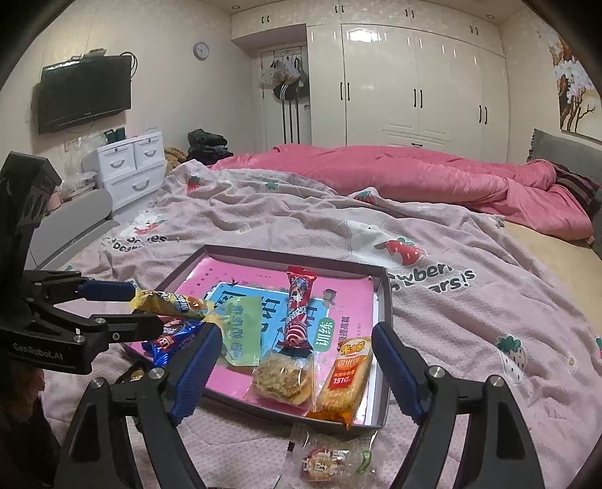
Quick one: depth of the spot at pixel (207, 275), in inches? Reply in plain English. I'd say 13.9 inches.
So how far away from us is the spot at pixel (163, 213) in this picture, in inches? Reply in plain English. About 22.7 inches from the camera.
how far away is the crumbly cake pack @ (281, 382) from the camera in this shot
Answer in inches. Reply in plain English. The camera is 7.0 inches from the crumbly cake pack @ (281, 382).
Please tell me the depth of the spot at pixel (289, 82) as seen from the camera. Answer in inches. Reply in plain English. Approximately 97.4 inches.
